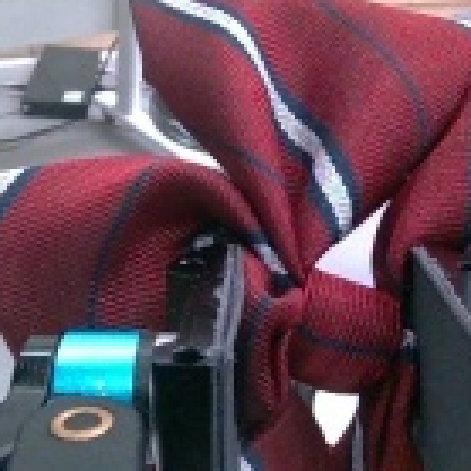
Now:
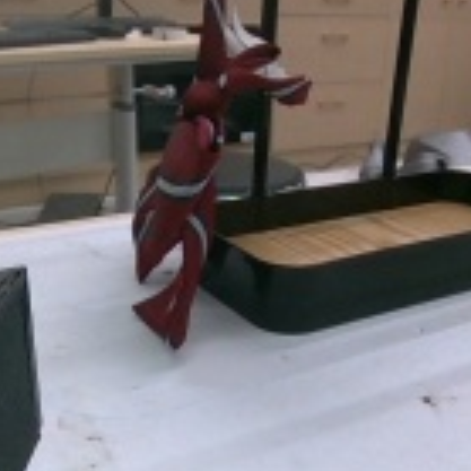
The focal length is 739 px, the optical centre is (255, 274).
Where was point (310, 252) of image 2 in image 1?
out of view
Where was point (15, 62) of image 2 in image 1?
out of view
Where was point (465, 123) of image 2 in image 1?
out of view
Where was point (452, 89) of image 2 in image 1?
out of view
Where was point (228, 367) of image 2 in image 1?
out of view
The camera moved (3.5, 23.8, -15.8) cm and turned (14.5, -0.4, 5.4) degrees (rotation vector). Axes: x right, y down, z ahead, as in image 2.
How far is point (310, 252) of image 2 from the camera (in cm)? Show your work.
Match in image 1: out of view, so can't triangulate
Estimated depth ≈ 36.8 cm
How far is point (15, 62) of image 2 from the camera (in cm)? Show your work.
Match in image 1: out of view, so can't triangulate
Estimated depth ≈ 136.9 cm
